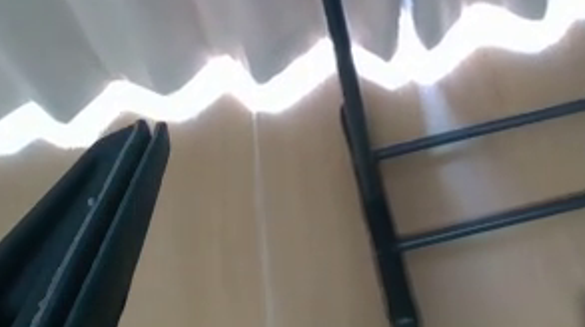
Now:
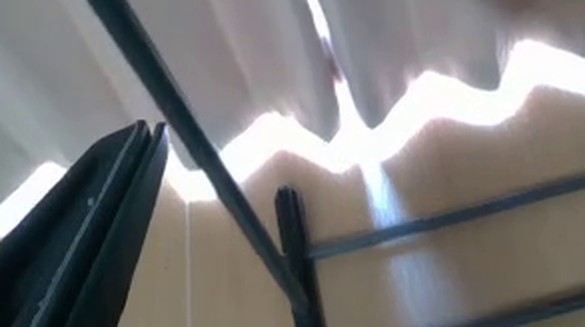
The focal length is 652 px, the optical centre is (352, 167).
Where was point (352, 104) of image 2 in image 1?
[412, 25]
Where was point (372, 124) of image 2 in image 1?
[429, 45]
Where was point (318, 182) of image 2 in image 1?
[376, 97]
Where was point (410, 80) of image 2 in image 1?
[464, 7]
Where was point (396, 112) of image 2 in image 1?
[451, 36]
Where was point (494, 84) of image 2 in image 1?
[539, 16]
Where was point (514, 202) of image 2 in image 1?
[560, 112]
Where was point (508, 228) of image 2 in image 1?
[555, 134]
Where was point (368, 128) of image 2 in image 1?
[425, 49]
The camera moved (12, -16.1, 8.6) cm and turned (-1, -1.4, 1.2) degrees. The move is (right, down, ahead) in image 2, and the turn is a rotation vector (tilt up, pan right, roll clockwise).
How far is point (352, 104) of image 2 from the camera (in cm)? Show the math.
In image 1: (412, 25)
Lens distortion: small
Without the rotation = (412, 25) rotated by (1, 1.4, -1.2) degrees = (425, 11)
Disparity in y = 11 - 104 = -93 px
Pixels from centre = 11 - 167 = -156 px
Depth = (focal length · move down - pixels from centre · move ahead) / disparity = (652 · (-16.1) - (-156) · 8.6) / (-93) = (-10497.2 - (-1341.6)) / (-93) = -9155.6 / (-93) = 98.4 cm
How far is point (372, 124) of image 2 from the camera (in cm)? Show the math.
In image 1: (429, 45)
Lens distortion: small
Without the rotation = (429, 45) rotated by (1, 1.4, -1.2) degrees = (443, 31)
Disparity in y = 31 - 124 = -93 px
Pixels from centre = 31 - 167 = -136 px
Depth = (focal length · move down - pixels from centre · move ahead) / disparity = (652 · (-16.1) - (-136) · 8.6) / (-93) = (-10497.2 - (-1169.6)) / (-93) = -9327.6 / (-93) = 100.3 cm
